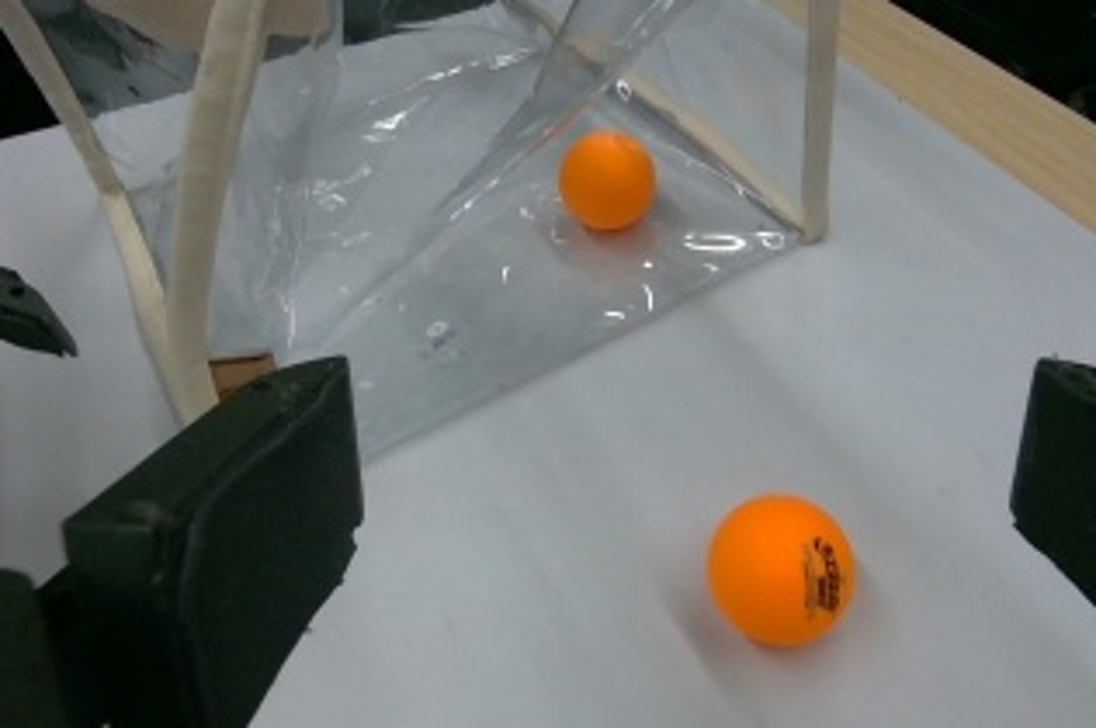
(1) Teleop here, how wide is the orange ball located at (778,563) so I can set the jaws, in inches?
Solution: 1.5 inches
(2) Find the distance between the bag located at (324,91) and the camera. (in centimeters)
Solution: 39.7 centimeters
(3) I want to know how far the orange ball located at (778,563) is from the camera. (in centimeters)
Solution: 19.3 centimeters
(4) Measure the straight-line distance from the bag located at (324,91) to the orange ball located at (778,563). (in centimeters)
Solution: 34.2 centimeters
